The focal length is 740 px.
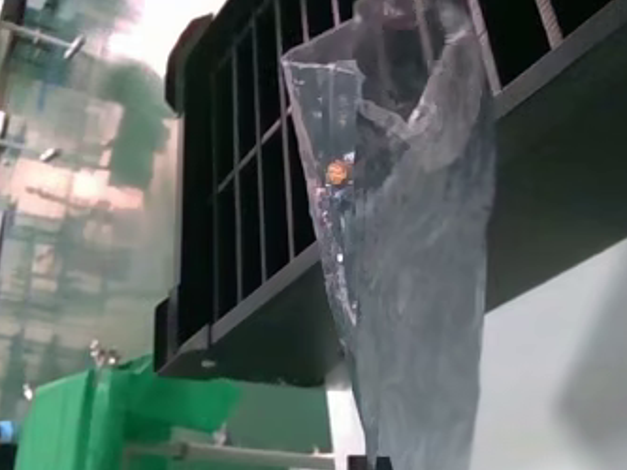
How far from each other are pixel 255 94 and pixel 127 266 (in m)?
3.26

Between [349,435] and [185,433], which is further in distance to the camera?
[185,433]

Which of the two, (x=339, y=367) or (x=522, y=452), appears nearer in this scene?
(x=522, y=452)

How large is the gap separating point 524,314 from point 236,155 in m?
0.27

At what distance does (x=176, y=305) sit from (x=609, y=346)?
31.8 centimetres

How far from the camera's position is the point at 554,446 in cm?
44.4

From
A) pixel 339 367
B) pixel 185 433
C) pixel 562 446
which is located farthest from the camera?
pixel 185 433

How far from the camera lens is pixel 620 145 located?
1.137ft

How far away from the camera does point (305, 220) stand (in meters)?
0.52

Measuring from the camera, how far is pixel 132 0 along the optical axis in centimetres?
472.3

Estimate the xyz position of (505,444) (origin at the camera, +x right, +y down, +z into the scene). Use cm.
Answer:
(12.2, 13.4, 47.5)

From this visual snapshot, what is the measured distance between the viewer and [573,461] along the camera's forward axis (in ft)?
1.41

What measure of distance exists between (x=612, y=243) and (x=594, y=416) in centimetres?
10.2

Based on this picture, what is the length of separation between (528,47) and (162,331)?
355 millimetres

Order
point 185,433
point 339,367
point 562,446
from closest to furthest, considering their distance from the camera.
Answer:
point 562,446 < point 339,367 < point 185,433

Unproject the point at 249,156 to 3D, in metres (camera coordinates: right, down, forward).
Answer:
(-0.052, -0.064, 0.598)

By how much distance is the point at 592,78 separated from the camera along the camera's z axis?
0.984ft

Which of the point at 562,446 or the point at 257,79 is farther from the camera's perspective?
the point at 257,79

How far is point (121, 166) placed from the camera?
13.712 feet

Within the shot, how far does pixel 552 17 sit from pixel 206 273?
35.4 cm

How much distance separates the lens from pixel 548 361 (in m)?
0.46

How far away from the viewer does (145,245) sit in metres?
3.55

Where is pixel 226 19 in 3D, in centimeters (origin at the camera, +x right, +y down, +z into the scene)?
(-7.9, -19.7, 66.8)
